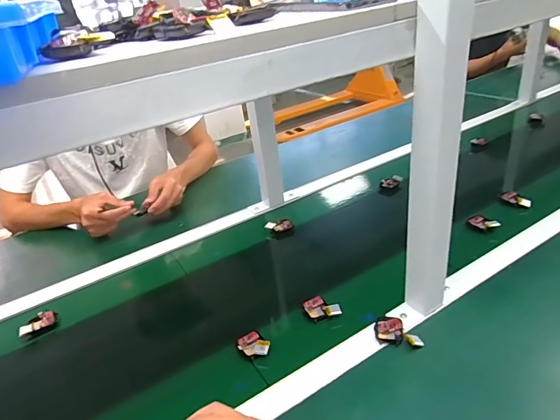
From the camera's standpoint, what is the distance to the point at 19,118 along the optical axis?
27.8cm

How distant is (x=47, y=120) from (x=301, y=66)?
21.4 centimetres

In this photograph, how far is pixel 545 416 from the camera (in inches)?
17.61

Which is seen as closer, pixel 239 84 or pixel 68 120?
pixel 68 120

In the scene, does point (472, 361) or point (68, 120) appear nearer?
point (68, 120)

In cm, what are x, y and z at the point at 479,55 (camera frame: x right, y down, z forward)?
(77.6, -59.9, 159.1)

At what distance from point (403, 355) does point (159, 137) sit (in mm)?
862

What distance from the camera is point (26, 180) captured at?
0.964 metres

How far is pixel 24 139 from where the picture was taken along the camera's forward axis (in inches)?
11.13

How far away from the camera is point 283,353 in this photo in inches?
22.34

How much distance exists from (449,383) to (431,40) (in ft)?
1.288

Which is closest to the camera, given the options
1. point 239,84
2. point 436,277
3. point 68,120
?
point 68,120

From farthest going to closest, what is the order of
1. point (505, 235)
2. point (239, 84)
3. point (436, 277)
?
point (505, 235) → point (436, 277) → point (239, 84)

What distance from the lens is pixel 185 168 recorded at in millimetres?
1038

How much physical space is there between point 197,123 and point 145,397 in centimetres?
73.4

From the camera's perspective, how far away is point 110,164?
41.48 inches

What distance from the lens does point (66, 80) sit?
284 mm

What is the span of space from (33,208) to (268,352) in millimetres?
673

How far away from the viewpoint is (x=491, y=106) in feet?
4.614

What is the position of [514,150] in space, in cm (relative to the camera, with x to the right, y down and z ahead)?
(75.4, -19.0, 131.5)

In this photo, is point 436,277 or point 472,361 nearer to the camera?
point 472,361

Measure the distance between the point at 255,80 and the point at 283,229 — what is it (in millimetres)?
497

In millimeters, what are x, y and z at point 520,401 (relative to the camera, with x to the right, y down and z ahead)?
(273, 217, 465)
